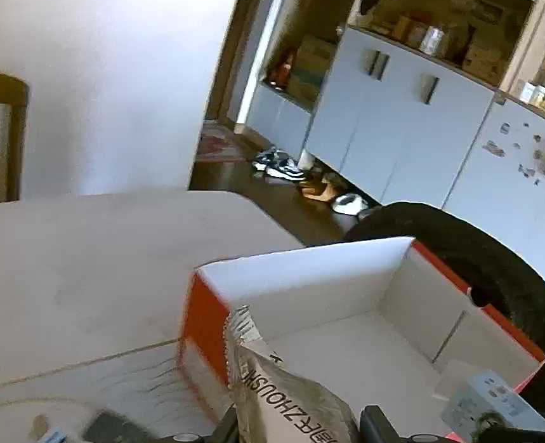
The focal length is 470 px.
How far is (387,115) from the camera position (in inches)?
94.43

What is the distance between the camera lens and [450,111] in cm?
210.0

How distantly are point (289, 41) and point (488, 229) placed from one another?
1.887m

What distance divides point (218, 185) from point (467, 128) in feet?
4.419

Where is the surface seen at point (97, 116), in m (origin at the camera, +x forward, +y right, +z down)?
(1.251, -0.487, -0.306)

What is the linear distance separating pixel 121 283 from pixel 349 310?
0.863 feet

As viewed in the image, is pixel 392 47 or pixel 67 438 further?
pixel 392 47

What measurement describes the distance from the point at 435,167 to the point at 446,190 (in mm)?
127

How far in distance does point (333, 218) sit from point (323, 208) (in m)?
0.112

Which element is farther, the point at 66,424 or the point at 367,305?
the point at 367,305

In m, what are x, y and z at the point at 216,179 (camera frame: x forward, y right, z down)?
(2.688, -0.320, -0.239)

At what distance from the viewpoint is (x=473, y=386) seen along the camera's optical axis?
229mm

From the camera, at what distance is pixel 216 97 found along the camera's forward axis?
11.000ft

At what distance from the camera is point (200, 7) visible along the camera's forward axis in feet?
4.081

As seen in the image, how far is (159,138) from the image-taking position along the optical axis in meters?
1.413

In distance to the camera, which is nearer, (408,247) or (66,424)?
(66,424)

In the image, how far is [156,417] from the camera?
363 mm

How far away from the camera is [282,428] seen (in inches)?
4.52

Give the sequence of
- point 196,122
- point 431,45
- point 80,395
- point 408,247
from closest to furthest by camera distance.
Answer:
point 80,395
point 408,247
point 196,122
point 431,45

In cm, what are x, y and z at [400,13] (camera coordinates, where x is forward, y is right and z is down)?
(254.5, 71.6, -125.3)

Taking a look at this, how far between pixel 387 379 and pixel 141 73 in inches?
43.23

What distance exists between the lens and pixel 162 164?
1468 mm

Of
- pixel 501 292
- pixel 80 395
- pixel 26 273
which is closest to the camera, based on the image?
pixel 80 395
